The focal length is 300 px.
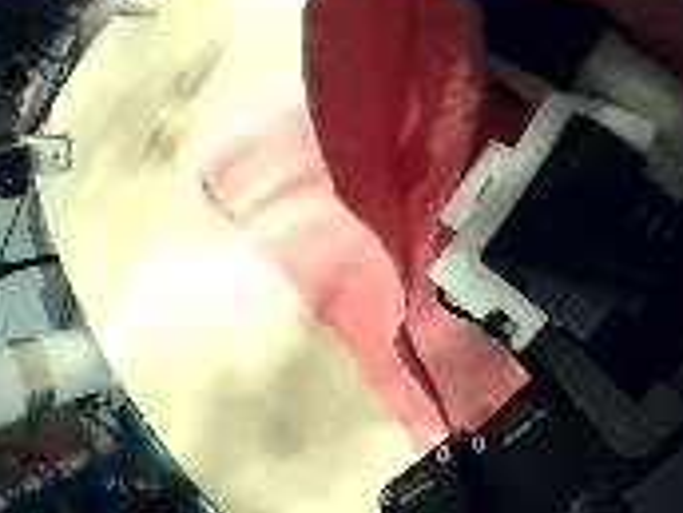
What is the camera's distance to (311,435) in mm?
240

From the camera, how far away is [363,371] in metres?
0.226

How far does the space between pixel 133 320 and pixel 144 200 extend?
13.4 centimetres

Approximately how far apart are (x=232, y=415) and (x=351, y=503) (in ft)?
0.476

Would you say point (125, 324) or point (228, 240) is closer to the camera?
point (228, 240)

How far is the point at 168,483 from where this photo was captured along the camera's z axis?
1.128 feet

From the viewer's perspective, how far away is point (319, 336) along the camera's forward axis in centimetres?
23.9

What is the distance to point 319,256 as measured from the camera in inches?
9.23

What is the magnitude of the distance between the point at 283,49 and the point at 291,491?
0.430m

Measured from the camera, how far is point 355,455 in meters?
0.230

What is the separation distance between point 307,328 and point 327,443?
108mm

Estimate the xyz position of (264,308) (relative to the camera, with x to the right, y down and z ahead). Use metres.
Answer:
(-0.067, 0.044, 0.252)

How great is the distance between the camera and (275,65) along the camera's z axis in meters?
0.254

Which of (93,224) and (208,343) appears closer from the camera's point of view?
(208,343)

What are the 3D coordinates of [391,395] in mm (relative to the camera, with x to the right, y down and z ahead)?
(39, 109, 219)

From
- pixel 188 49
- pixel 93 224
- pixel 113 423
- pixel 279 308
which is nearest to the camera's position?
pixel 279 308

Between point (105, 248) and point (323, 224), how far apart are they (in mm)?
286

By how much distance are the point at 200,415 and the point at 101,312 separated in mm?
190

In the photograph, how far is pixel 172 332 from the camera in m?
0.280

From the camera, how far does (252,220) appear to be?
25.1 cm

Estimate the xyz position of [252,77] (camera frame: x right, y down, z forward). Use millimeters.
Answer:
(-85, -172, 260)

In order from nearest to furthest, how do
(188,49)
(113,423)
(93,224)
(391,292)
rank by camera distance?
(391,292) → (188,49) → (93,224) → (113,423)

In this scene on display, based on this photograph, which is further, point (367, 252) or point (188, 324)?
point (188, 324)
